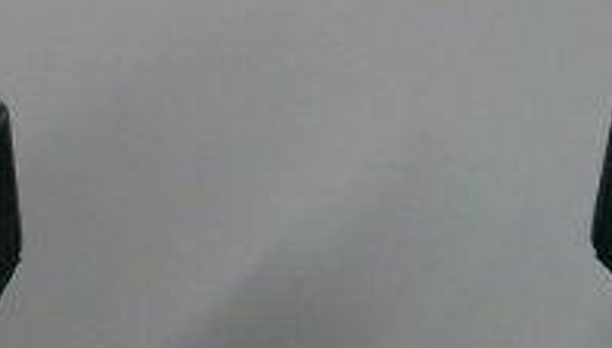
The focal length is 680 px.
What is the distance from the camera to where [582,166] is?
6.55 inches

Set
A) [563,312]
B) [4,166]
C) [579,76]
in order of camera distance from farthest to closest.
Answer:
[579,76], [563,312], [4,166]

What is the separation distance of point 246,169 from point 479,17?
7.9 cm

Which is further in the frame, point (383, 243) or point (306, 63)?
point (306, 63)

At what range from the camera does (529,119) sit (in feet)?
0.57

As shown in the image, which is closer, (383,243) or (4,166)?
(4,166)

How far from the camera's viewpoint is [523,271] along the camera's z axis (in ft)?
0.50

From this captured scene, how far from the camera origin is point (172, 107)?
17.7cm

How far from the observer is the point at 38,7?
7.77 inches

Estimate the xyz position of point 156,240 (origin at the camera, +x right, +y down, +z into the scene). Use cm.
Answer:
(-3.5, 1.6, 15.8)

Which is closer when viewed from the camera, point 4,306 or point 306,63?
point 4,306

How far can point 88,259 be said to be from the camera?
0.16m

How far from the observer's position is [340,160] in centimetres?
16.9

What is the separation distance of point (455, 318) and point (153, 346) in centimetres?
6.4

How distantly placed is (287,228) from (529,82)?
0.07 metres

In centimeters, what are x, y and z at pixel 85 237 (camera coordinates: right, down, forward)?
(-5.3, 1.5, 15.9)

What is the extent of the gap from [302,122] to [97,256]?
60mm

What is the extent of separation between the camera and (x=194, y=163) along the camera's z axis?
0.553ft

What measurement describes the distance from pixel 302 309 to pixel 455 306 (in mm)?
32

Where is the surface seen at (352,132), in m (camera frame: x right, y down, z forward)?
(0.011, -0.011, 0.173)

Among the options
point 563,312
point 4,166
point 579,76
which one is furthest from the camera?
point 579,76

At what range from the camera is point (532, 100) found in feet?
0.58
